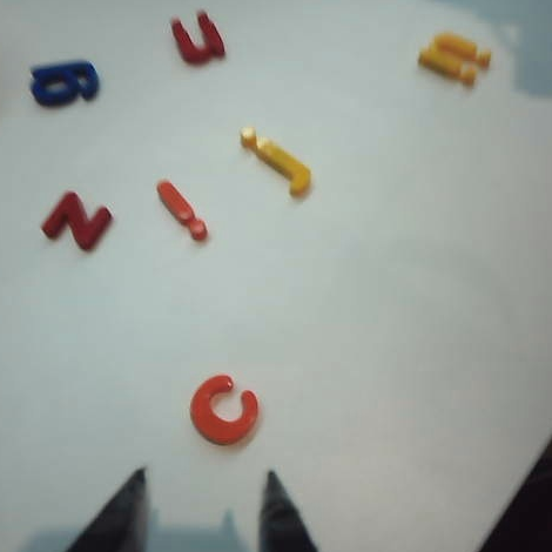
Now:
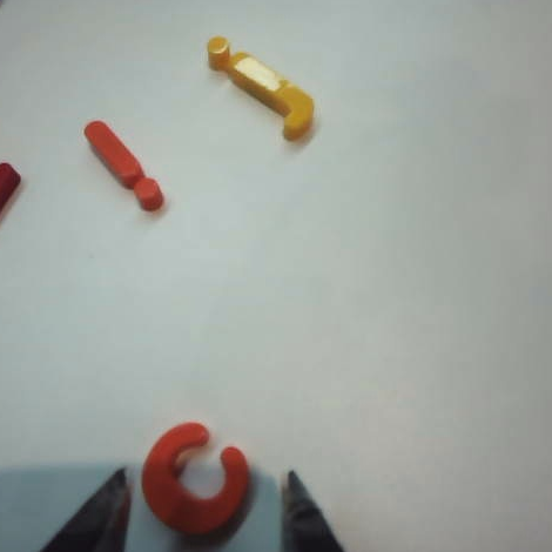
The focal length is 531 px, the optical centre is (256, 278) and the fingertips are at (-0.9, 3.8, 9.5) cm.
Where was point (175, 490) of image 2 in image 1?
[211, 415]
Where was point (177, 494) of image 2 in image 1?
[212, 417]
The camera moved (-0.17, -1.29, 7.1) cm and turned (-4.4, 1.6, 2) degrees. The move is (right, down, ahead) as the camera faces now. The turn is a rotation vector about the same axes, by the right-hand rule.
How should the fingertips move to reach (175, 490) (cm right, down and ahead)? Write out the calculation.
Match in image 1: (211, 415)
Lens distortion: small
Without the rotation = (211, 415) rotated by (4.4, -1.6, -2) degrees = (201, 374)
Parallax in y = 374 - 490 = -116 px
Pixels from centre = 374 - 278 = 96 px
Depth = (focal length · move down - pixels from centre · move ahead) / parallax = (531 · (-1.29) - 96 · 7.1) / (-116) = (-684.99 - 681.6) / (-116) = -1366.59 / (-116) = 11.8 cm
Right of the camera = (x - centre x) · depth / focal length = (175 - 256) · 11.8 / 531 = -1.8 cm
Down from the camera = (y - centre y) · depth / focal length = (490 - 278) · 11.8 / 531 = 4.7 cm
Offset = (right, down, depth) - fingertips = (-1.8, 4.7, 11.8) - (-0.9, 3.8, 9.5) = (-0.9, 0.9, 2.3) cm
Between the fingers? no
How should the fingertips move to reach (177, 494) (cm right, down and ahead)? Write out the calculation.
Match in image 1: (212, 417)
Lens distortion: small
Without the rotation = (212, 417) rotated by (4.4, -1.6, -2) degrees = (202, 376)
Parallax in y = 376 - 494 = -118 px
Pixels from centre = 376 - 278 = 98 px
Depth = (focal length · move down - pixels from centre · move ahead) / parallax = (531 · (-1.29) - 98 · 7.1) / (-118) = (-684.99 - 695.8) / (-118) = -1380.79 / (-118) = 11.7 cm
Right of the camera = (x - centre x) · depth / focal length = (177 - 256) · 11.7 / 531 = -1.7 cm
Down from the camera = (y - centre y) · depth / focal length = (494 - 278) · 11.7 / 531 = 4.8 cm
Offset = (right, down, depth) - fingertips = (-1.7, 4.8, 11.7) - (-0.9, 3.8, 9.5) = (-0.8, 1.0, 2.2) cm
Between the fingers? no
